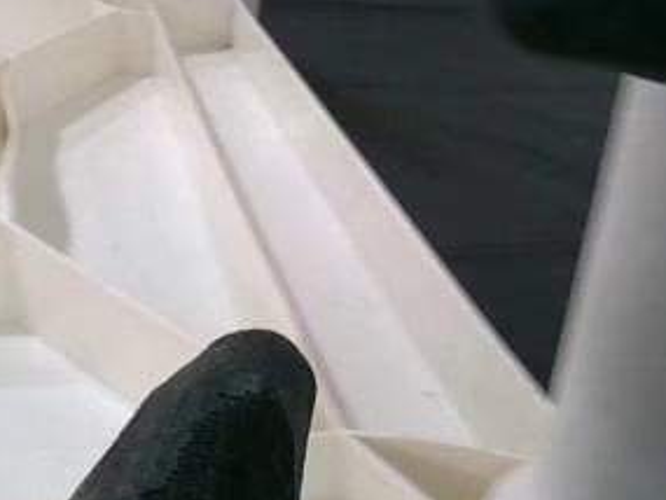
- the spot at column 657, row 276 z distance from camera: 15 cm.
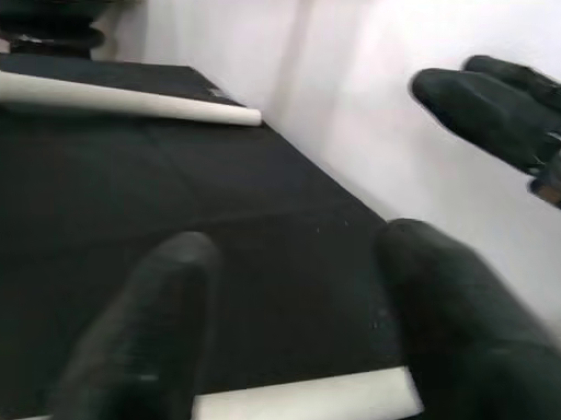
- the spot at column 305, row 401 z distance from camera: 30 cm.
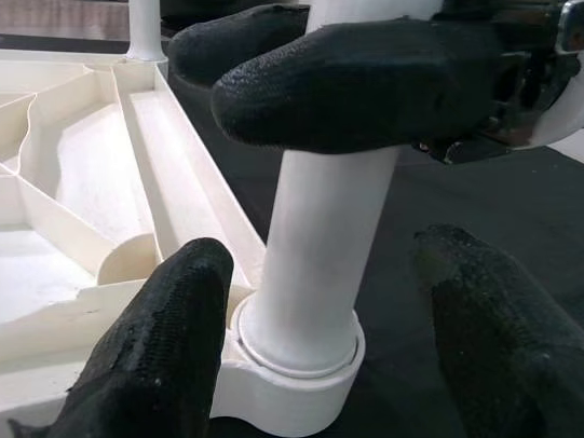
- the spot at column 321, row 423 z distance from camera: 19 cm.
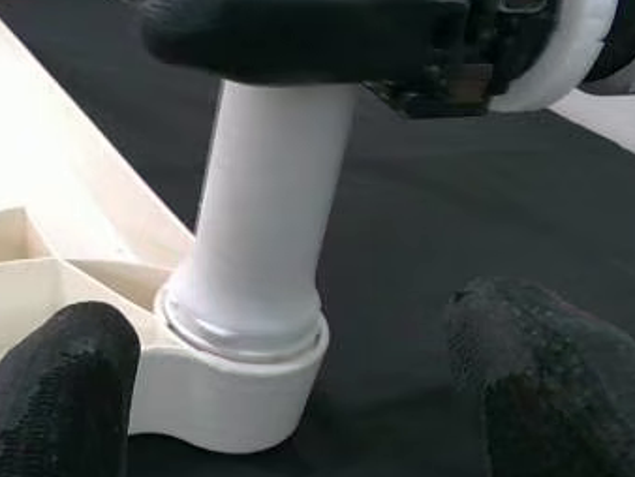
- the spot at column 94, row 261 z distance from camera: 24 cm.
